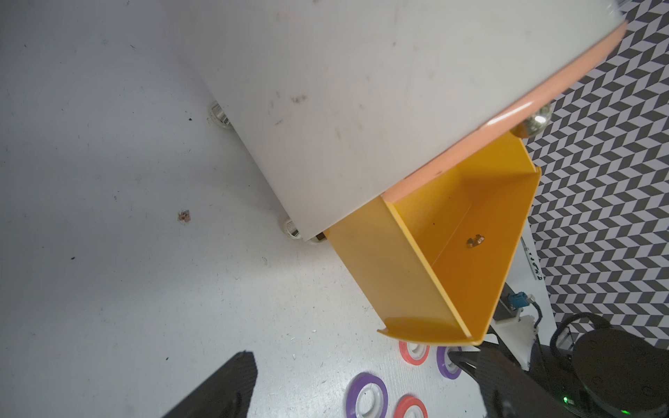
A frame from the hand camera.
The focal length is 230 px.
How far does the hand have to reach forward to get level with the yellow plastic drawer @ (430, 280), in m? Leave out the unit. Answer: 0.033
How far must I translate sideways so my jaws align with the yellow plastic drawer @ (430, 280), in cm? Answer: 4.0 to the right
